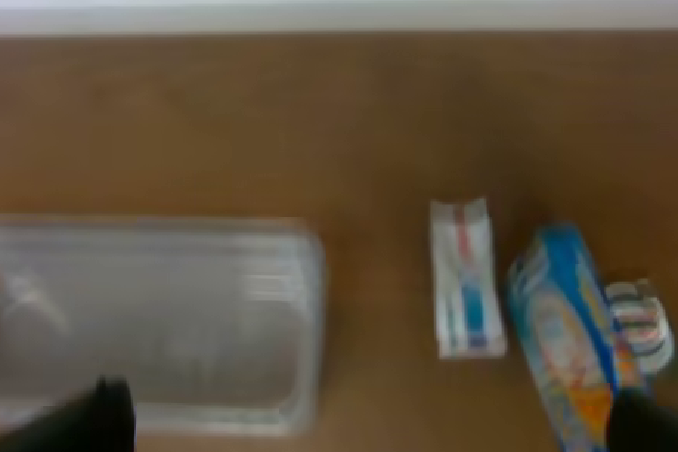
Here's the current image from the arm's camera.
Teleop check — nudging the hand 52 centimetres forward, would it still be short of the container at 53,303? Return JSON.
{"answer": false}
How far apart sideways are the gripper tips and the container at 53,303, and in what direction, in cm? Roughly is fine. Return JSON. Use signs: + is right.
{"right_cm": -28}
